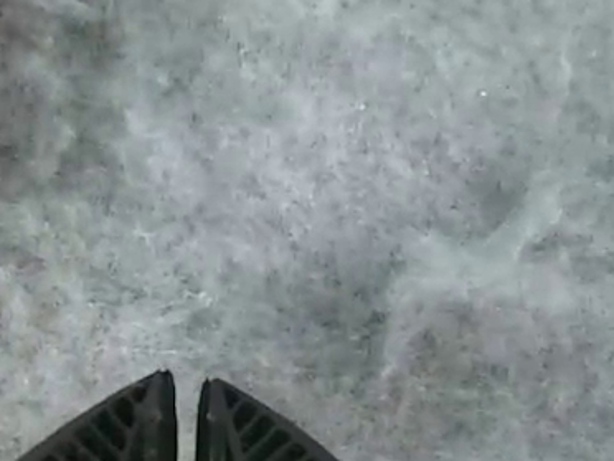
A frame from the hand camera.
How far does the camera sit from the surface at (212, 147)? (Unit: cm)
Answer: About 16.7 centimeters
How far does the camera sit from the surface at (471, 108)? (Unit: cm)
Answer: About 17.8 centimeters
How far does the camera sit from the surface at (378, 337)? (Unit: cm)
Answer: About 17.0 centimeters
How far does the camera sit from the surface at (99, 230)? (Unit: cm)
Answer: About 16.1 centimeters
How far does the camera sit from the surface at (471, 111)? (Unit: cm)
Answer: About 17.8 centimeters
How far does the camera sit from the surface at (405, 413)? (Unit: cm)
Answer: About 17.0 centimeters
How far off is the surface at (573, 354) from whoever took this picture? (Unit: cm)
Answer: About 17.8 centimeters
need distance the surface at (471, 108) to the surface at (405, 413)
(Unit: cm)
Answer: About 7.2 centimeters
